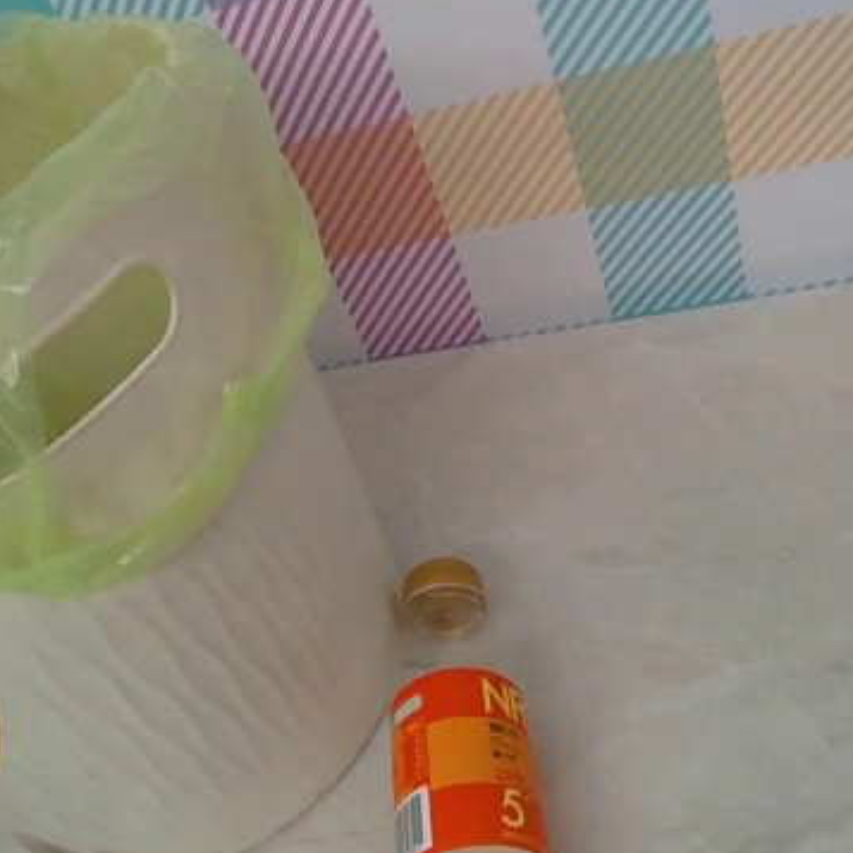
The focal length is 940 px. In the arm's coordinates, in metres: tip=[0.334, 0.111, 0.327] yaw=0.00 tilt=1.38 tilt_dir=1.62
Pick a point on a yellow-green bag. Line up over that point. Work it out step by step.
Yellow-green bag: pixel (237, 216)
Going straight down, the gripper lands: below the image
Error right in the image ~ -0.086 m
Error up in the image ~ 0.215 m
Image right, in the arm's axes = (cos(yaw), sin(yaw)) = (cos(0.00), sin(0.00)) = (1.000, 0.000)
Image up, in the arm's axes = (-sin(yaw), cos(yaw)) = (0.000, 1.000)
Move = error right * image right + error up * image up = -0.086 * (1.000, 0.000) + 0.215 * (0.000, 1.000) = (-0.086, 0.215) m
Target = tip + move = (0.334, 0.111) + (-0.086, 0.215) = (0.248, 0.326) m
Length of the move = sqrt((-0.086)**2 + 0.215**2) = 0.232 m
Lined up already (within 0.02 m)? 0.232 >= 0.02, so no
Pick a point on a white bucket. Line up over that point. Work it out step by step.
White bucket: pixel (166, 646)
Going straight down, the gripper lands: below the image
Error right in the image ~ -0.149 m
Error up in the image ~ 0.139 m
Image right, in the arm's axes = (cos(yaw), sin(yaw)) = (cos(0.00), sin(0.00)) = (1.000, 0.000)
Image up, in the arm's axes = (-sin(yaw), cos(yaw)) = (0.000, 1.000)
Move = error right * image right + error up * image up = -0.149 * (1.000, 0.000) + 0.139 * (0.000, 1.000) = (-0.149, 0.139) m
Target = tip + move = (0.334, 0.111) + (-0.149, 0.139) = (0.185, 0.250) m
Length of the move = sqrt((-0.149)**2 + 0.139**2) = 0.204 m
Lined up already (within 0.02 m)? 0.204 >= 0.02, so no
